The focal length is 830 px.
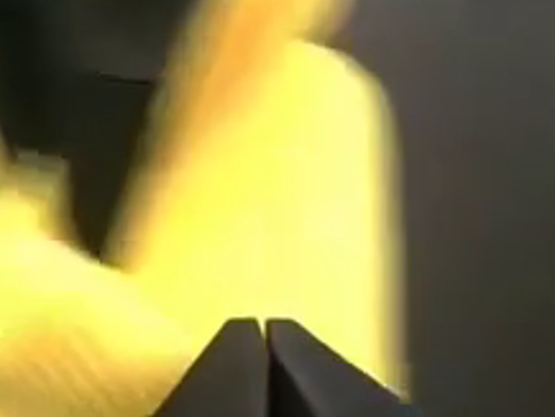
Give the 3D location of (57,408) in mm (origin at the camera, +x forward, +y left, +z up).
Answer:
(135, 37, -33)

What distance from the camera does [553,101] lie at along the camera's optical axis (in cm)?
25.2

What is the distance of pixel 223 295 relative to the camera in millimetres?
155

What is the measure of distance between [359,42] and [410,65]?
19mm

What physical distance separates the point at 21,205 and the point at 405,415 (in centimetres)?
9.6

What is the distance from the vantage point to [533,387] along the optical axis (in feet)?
0.598

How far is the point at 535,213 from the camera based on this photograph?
0.719 ft

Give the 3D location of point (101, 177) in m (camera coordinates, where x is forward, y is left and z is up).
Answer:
(0.156, 0.034, 0.006)

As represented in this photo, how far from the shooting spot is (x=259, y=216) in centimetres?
16.6

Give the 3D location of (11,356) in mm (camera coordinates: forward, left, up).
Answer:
(138, 46, -26)

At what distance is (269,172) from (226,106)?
0.018 m

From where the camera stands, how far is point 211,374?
0.285 feet

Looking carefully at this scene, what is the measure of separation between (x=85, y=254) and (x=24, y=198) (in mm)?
16

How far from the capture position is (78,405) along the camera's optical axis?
0.441 feet

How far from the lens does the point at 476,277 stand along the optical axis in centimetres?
20.3

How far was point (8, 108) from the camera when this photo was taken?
148 mm
